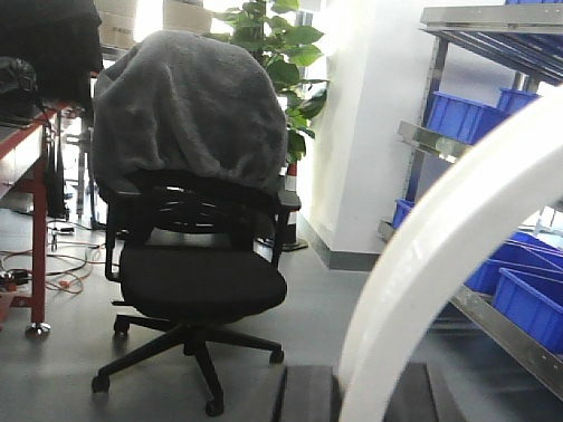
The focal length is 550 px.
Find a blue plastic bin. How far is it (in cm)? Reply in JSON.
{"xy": [465, 120], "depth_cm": 221.2}
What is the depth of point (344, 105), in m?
2.833
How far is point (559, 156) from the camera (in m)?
0.072
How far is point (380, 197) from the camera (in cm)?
284.3
